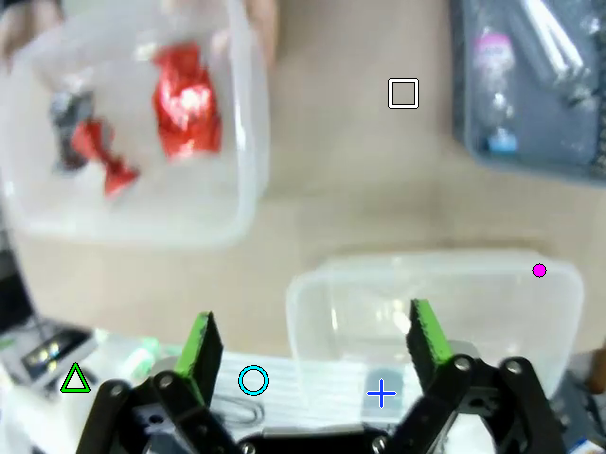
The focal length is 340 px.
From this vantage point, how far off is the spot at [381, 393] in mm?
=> 480
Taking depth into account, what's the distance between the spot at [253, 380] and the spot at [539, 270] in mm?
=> 643
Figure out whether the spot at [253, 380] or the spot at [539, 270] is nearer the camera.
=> spot at [539, 270]
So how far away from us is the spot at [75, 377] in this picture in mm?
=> 597
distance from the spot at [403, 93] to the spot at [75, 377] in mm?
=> 819
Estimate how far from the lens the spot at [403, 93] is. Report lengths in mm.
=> 357
